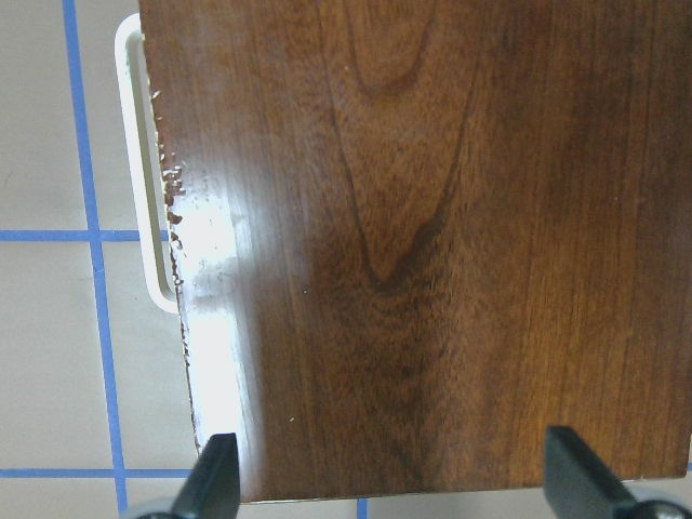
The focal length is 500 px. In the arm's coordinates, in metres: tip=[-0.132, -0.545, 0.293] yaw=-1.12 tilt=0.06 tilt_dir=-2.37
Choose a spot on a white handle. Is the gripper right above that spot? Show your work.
White handle: at (128, 37)
Where the gripper would land: (371, 345)
Offset right in the picture ≈ -0.126 m
Offset up in the picture ≈ 0.159 m
Picture right, in the arm's axes = (cos(yaw), sin(yaw)) = (cos(-1.12), sin(-1.12)) = (0.436, -0.900)
Picture up, in the arm's axes = (-sin(yaw), cos(yaw)) = (0.900, 0.436)
Move = offset right × picture right + offset up × picture up = -0.126 × (0.436, -0.900) + 0.159 × (0.900, 0.436) = (0.088, 0.183) m
Target = tip + move = (-0.132, -0.545) + (0.088, 0.183) = (-0.044, -0.362) m
Distance to move = √(0.088² + 0.183²) = 0.203 m
Lined up (within 0.02 m)? 0.203 ≥ 0.02, so no
